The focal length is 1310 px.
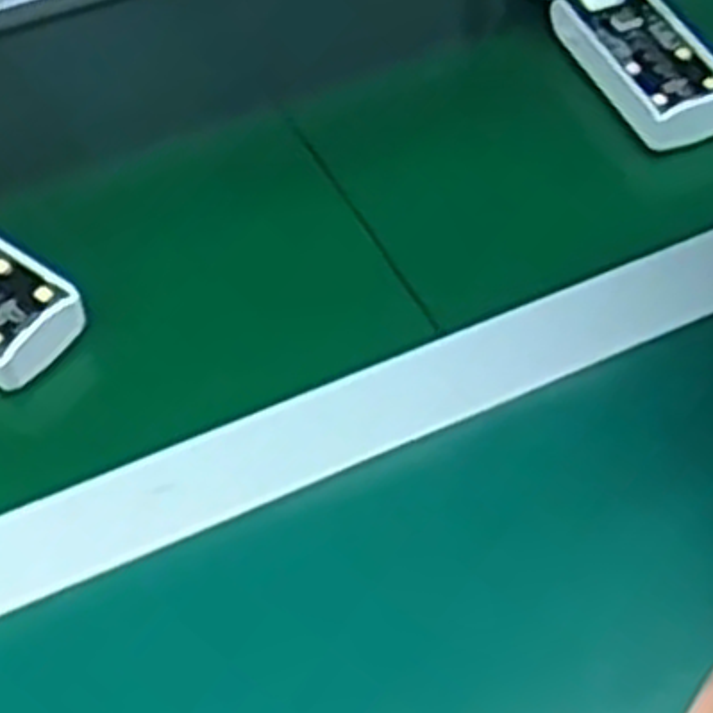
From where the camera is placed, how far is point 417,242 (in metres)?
0.723

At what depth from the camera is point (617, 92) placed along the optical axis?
61.3cm

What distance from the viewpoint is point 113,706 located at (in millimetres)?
429

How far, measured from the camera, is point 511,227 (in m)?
0.696

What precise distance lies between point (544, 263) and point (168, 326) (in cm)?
19.9

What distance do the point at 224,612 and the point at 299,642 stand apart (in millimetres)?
27

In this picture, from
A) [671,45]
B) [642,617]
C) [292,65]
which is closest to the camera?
[642,617]

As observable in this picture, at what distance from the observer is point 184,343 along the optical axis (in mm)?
660

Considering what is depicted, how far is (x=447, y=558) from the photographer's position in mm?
450

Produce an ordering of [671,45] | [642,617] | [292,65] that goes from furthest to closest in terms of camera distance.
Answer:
[292,65] → [671,45] → [642,617]

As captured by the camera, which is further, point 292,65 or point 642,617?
point 292,65

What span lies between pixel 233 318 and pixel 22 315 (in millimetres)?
148

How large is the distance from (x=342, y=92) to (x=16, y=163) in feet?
0.623

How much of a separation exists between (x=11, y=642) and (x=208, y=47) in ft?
1.322

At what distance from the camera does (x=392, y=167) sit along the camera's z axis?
0.719 m

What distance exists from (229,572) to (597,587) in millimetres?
127

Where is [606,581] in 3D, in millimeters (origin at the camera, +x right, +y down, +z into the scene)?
(87, 78, 462)

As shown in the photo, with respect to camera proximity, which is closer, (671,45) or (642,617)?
(642,617)

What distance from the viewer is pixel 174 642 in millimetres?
434

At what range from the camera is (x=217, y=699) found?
426mm

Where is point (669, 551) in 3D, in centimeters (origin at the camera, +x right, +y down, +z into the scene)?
(11.2, 6.9, 47.4)

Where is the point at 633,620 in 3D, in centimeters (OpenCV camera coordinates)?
(9.5, 9.0, 45.5)
